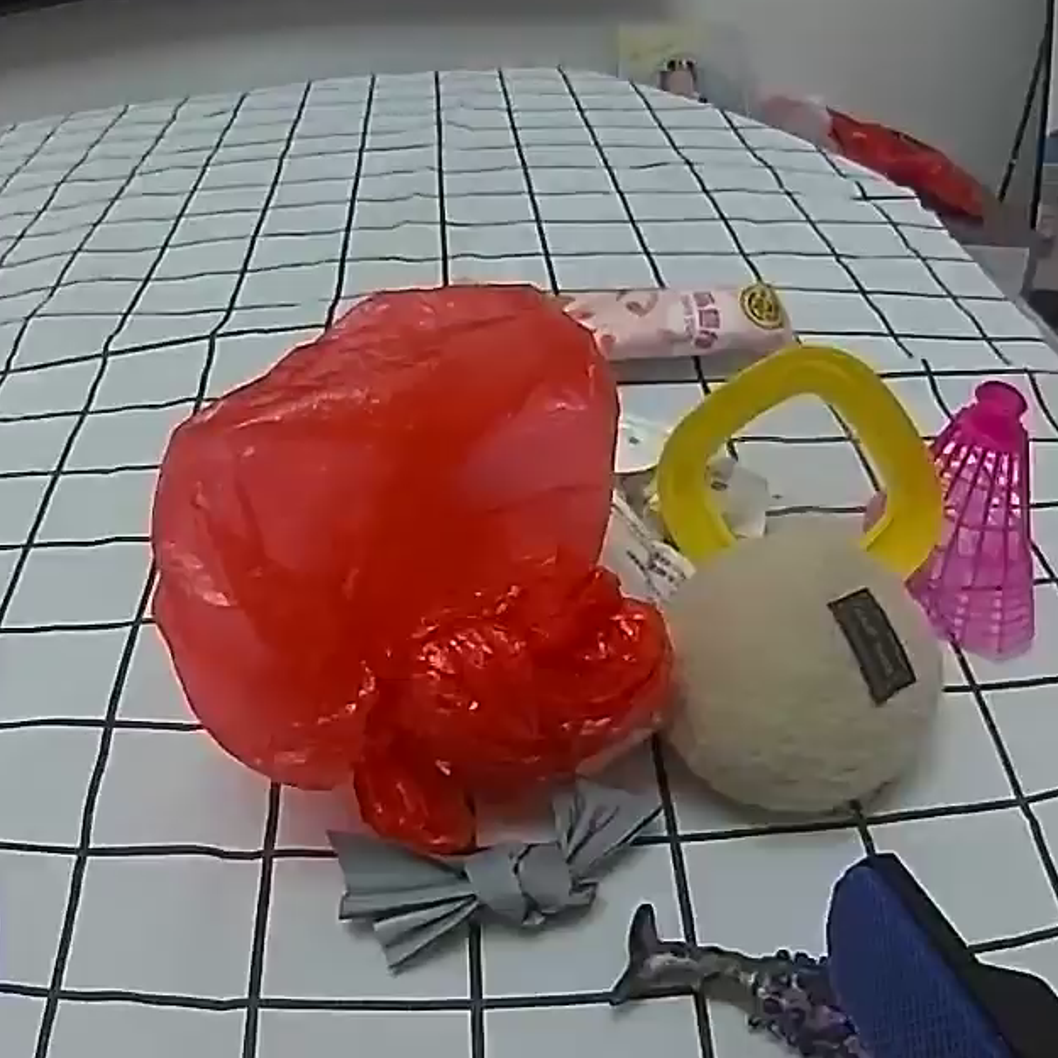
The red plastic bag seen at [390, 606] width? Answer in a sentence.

I'd estimate 9.9 cm.

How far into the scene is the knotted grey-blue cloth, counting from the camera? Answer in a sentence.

Its depth is about 20.6 cm.

